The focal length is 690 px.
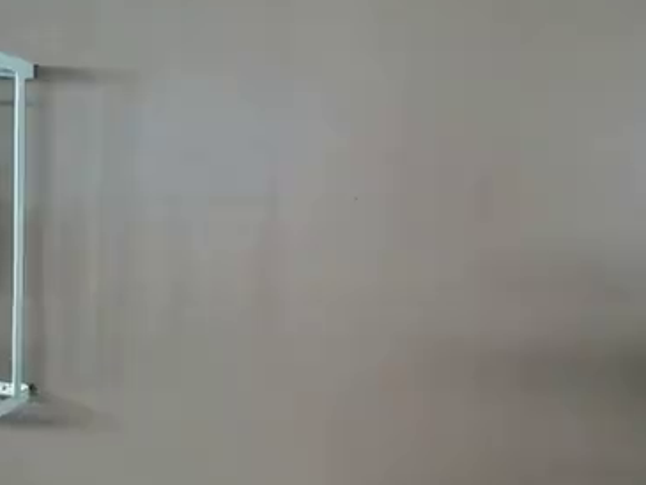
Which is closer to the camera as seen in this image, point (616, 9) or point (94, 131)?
point (616, 9)

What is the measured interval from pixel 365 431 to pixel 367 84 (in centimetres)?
32.2

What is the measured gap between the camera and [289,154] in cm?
63.6

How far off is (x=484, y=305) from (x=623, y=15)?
0.937ft

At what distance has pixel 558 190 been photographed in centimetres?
61.2

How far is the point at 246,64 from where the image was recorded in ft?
2.083

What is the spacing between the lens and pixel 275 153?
637mm

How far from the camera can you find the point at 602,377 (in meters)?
0.617

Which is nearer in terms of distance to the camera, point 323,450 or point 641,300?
point 641,300

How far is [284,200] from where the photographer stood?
639mm

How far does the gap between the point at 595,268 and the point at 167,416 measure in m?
0.428

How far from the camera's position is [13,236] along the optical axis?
26.18 inches

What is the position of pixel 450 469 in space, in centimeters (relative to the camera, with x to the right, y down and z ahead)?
(12.2, 21.8, 63.8)

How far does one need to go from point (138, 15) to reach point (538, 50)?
0.358m

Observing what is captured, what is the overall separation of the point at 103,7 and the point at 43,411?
381 mm

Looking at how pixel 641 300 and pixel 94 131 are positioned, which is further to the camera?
pixel 94 131

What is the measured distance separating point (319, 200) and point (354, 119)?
0.080 m

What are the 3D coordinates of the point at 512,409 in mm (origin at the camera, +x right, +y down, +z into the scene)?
(179, 158, 628)

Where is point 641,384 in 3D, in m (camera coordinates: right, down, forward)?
(0.299, 0.133, 0.614)

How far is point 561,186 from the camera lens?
2.006 feet

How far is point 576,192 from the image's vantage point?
0.610 metres
